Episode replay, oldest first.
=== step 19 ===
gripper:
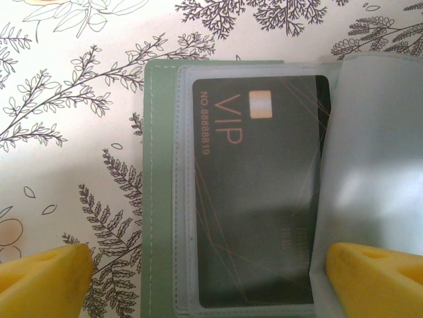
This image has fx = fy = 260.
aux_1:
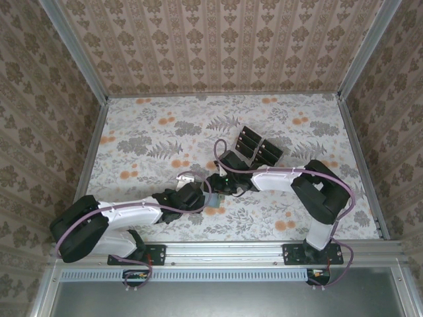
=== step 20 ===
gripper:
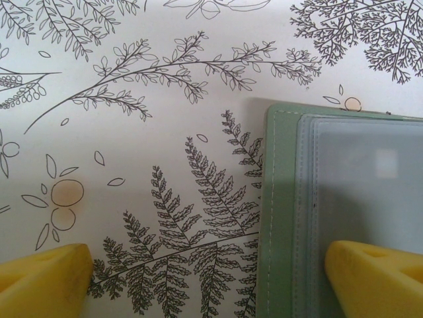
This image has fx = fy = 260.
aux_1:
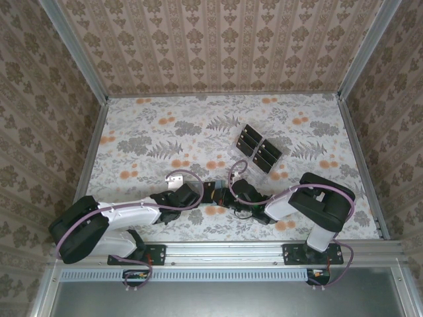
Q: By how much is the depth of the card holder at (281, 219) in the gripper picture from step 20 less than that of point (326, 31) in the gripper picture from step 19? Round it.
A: 2 cm
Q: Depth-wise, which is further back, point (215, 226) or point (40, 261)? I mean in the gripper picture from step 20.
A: point (215, 226)
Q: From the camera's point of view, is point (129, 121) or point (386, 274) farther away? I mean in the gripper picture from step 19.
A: point (129, 121)
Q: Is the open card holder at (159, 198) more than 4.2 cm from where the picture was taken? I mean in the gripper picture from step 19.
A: yes
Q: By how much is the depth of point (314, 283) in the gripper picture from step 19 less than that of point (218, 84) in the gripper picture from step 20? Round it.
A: 2 cm
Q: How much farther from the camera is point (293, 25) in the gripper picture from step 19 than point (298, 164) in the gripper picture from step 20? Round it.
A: 2 cm
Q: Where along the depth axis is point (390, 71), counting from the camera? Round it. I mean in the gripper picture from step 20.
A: 12 cm
